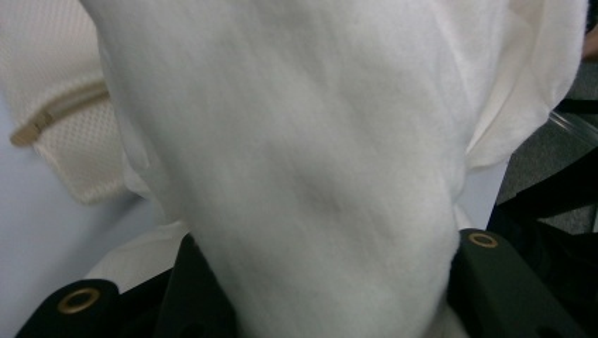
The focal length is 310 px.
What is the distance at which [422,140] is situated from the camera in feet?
0.214

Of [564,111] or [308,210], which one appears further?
[564,111]

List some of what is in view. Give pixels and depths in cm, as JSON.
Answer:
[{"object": "white garment", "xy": [303, 157], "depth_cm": 6.2}]

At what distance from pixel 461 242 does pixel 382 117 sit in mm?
38

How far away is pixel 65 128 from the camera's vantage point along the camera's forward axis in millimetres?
205

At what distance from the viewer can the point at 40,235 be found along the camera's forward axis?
0.637ft

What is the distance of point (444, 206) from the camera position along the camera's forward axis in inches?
2.61

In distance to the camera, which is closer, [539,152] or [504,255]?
[504,255]

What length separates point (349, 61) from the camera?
0.062 meters

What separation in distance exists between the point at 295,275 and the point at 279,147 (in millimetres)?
26

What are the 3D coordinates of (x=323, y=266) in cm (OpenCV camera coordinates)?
(0.5, 2.0, 6.1)

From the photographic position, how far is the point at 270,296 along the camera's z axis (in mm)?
61

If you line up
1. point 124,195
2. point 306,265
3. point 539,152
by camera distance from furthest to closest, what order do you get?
point 539,152
point 124,195
point 306,265

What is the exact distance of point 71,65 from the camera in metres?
0.218

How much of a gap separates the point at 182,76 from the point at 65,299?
52mm

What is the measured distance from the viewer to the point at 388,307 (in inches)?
2.39

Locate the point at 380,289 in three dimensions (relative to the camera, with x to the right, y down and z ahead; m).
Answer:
(0.017, 0.024, 0.061)

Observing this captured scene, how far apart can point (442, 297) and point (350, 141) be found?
4.1 centimetres
